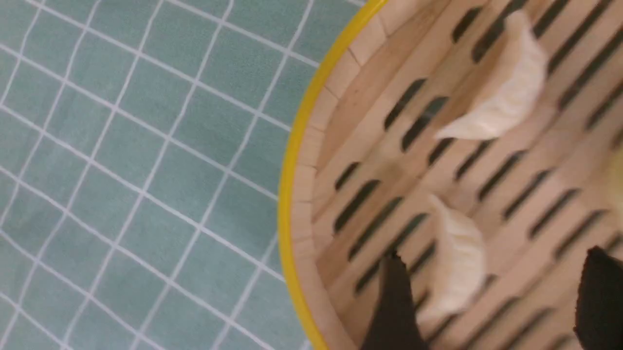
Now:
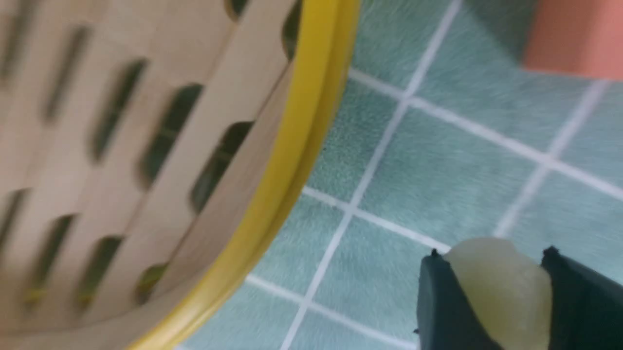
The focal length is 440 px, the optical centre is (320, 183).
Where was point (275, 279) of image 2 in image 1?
out of view
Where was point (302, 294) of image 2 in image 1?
out of view
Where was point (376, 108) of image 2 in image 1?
out of view
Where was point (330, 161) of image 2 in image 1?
out of view
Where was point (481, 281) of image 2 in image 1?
out of view
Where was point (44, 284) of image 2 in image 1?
out of view
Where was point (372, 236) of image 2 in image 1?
out of view
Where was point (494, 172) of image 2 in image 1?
out of view
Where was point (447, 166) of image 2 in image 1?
out of view
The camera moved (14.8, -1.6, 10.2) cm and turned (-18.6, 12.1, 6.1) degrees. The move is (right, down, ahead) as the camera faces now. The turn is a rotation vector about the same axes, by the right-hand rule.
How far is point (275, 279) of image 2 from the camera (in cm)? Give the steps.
Same point in image 1: out of view, so can't triangulate
Depth by eye: about 15.3 cm
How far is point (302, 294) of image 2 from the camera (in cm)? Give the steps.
Same point in image 1: out of view, so can't triangulate
Depth by eye: about 15.4 cm
